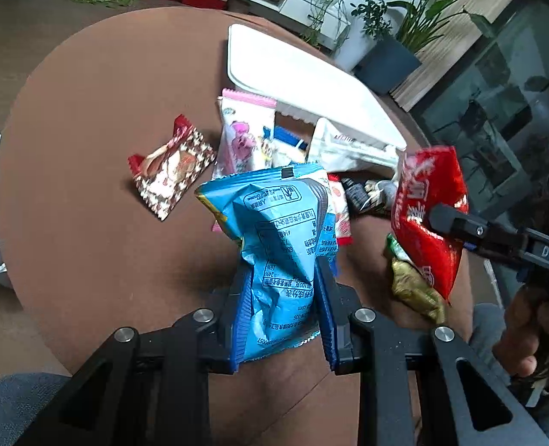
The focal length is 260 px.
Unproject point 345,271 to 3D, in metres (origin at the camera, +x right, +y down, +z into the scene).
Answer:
(0.068, 0.047, 0.246)

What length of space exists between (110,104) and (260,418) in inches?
11.41

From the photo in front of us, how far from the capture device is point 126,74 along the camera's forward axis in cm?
22.8

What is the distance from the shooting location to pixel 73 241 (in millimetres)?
138

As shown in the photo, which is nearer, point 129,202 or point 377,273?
point 129,202

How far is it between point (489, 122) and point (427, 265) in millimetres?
3443

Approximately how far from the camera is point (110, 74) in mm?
215

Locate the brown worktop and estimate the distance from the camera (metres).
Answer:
(77, 201), 0.150 metres

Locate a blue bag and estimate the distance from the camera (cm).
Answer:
(278, 231), 9.8 cm

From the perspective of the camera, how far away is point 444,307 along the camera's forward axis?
27.7cm

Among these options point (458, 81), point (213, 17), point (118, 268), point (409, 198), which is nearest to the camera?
point (118, 268)

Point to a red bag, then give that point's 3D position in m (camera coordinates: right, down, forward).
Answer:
(425, 206), at (0.131, -0.012, 0.204)

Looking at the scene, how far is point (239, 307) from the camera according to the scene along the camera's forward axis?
0.085m

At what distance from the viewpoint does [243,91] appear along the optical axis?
10.26 inches

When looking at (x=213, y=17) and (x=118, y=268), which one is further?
(x=213, y=17)

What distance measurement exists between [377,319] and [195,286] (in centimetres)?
12.9

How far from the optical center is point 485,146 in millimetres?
2364

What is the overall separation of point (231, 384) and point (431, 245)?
19.0 centimetres

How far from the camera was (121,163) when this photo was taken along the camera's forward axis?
18.3 centimetres

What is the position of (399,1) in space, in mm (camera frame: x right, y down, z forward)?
(1327, -2313, 1832)
